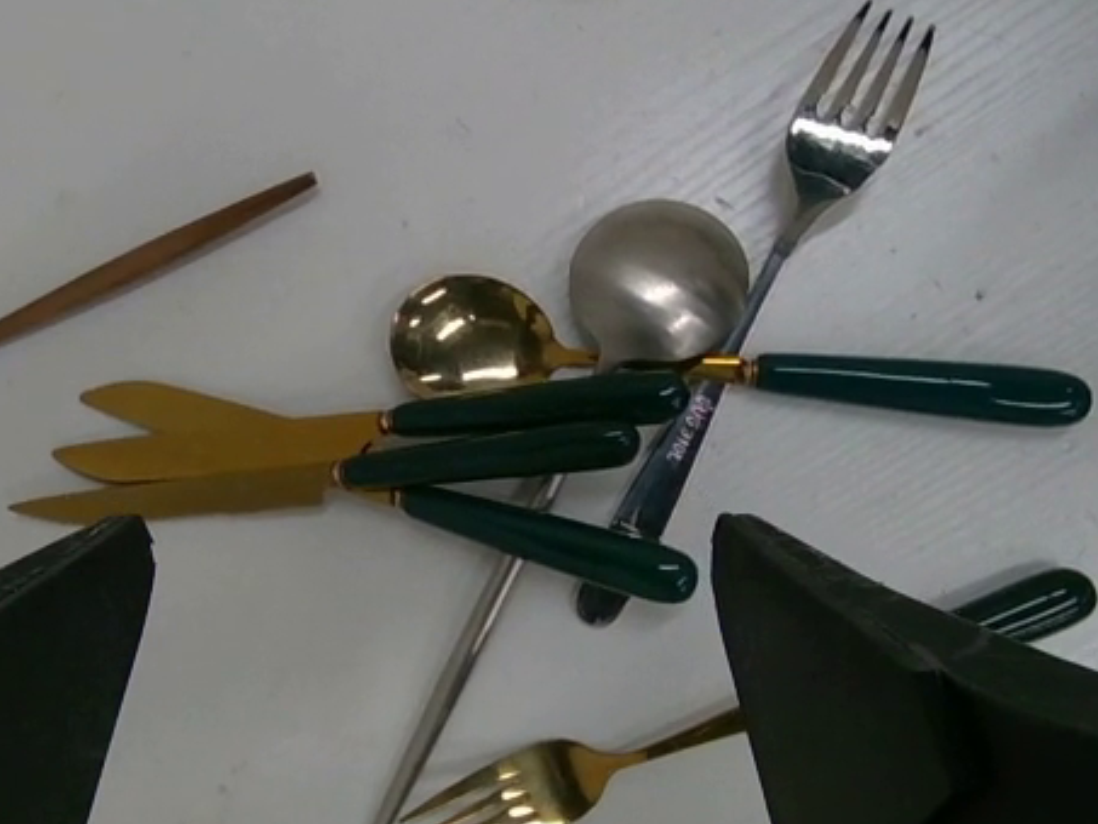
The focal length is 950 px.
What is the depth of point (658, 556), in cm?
24.3
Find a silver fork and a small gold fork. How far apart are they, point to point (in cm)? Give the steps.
Silver fork: at (844, 134), depth: about 24.9 cm
Small gold fork: at (541, 788), depth: about 26.4 cm
Gap across the image: about 19.5 cm
Depth gap = 26.4 - 24.9 = 1.5 cm
Total distance = sqrt(gap across the image^2 + depth gap^2) = sqrt(19.5^2 + 1.5^2) = 19.6 cm
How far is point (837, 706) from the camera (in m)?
0.10
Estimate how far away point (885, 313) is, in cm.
25.9
